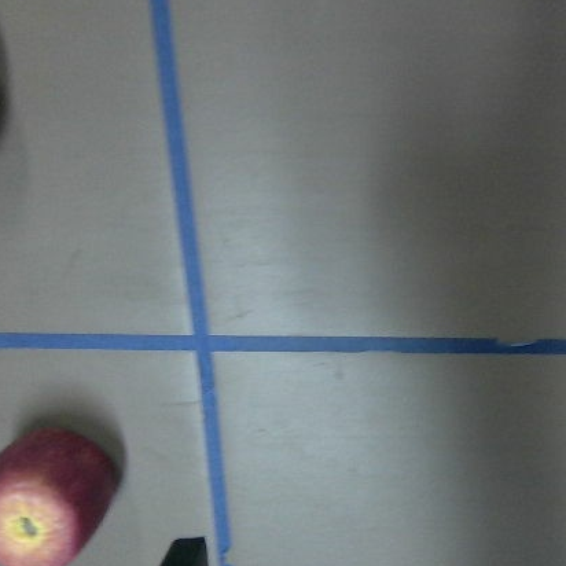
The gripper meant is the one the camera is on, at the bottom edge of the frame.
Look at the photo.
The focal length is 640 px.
How far must the jaws travel forward to reach the level of the apple at [41, 496]? Measure in metres. No need to be exact.
0.19 m
The apple at [41, 496] sideways from the fingers: how far? Measure in metres. No need to be exact.
left 0.19 m
